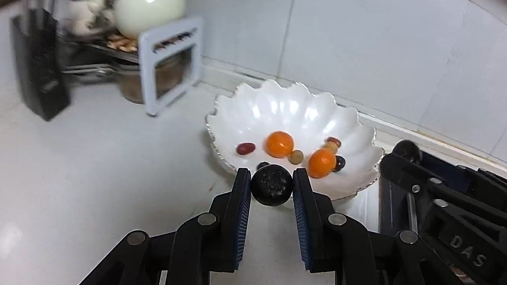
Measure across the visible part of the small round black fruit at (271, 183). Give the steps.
Real size ≈ 2.2 cm
Endpoints: (264, 205), (279, 165)
Apparent size = sqrt((279 - 264)^2 + (205 - 165)^2) = 43 px
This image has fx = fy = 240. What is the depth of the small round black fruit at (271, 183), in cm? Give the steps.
Distance from the camera = focal length * real size / apparent size = 240 * 2.2 / 43 = 12.3 cm
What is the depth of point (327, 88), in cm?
49.0
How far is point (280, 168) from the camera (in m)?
0.120
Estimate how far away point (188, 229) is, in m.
0.068
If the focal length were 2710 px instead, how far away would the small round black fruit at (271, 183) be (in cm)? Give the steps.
Distance from the camera = focal length * real size / apparent size = 2710 * 2.2 / 43 = 138.7 cm
